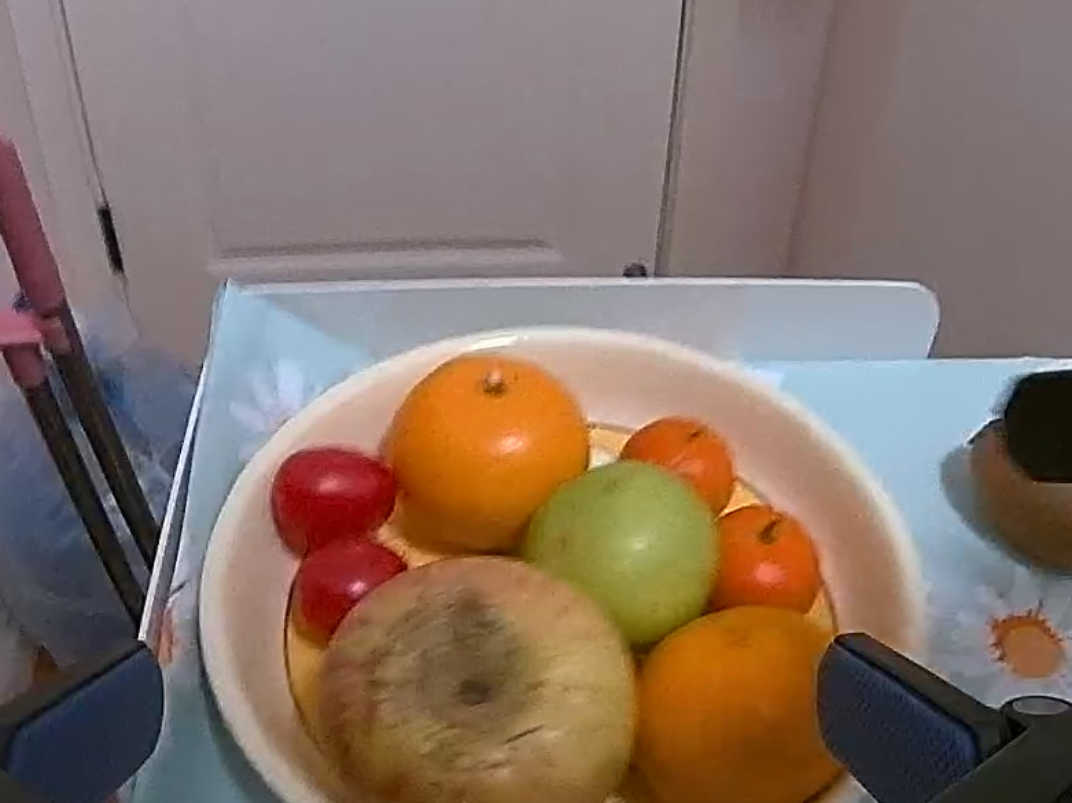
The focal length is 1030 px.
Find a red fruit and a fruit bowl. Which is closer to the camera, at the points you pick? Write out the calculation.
Red fruit: pixel (331, 494), depth ≈ 29.0 cm
Fruit bowl: pixel (589, 358), depth ≈ 34.6 cm
Comparison: 29.0 < 34.6
Closer to the camera: red fruit
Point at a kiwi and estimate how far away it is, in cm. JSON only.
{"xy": [1054, 526], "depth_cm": 30.3}
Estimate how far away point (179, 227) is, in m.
1.34
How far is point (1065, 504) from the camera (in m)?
0.30
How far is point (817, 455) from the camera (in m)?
0.31
